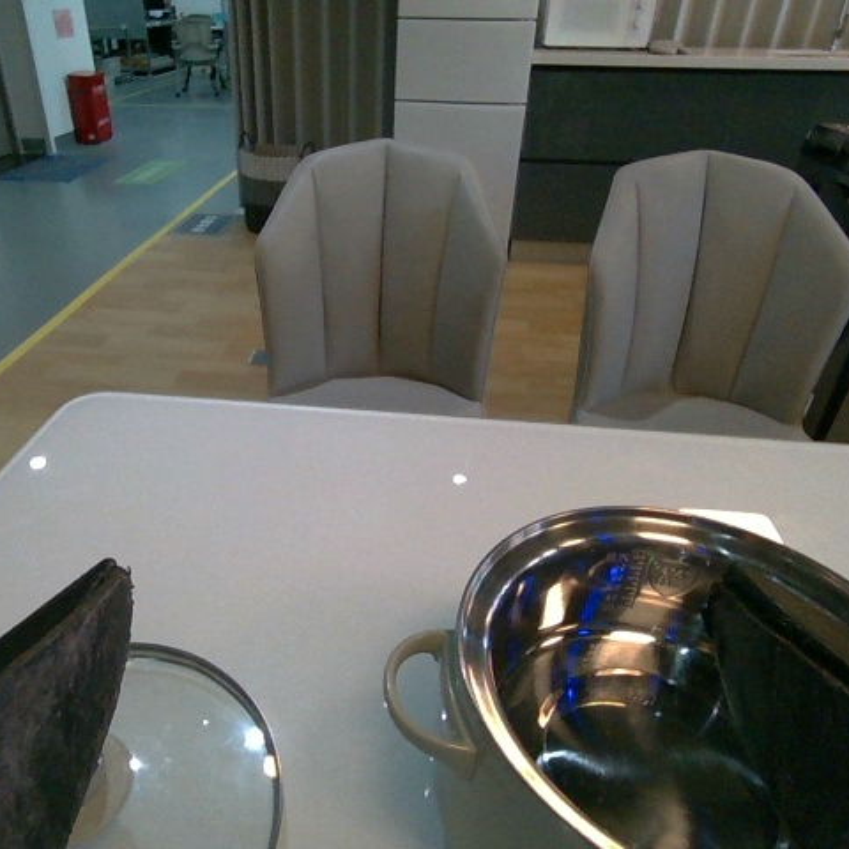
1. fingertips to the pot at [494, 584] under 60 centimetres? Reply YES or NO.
YES.
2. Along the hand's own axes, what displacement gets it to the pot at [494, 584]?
Right by 7.1 centimetres, down by 19.8 centimetres and forward by 22.1 centimetres.
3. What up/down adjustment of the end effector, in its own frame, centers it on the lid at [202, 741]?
Down by 33.4 centimetres.
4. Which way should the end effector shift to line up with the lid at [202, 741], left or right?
Left.
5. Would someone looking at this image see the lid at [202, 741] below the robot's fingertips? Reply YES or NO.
YES.
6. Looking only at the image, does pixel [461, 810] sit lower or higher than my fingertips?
Lower.
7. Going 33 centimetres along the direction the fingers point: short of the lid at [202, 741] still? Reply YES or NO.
NO.
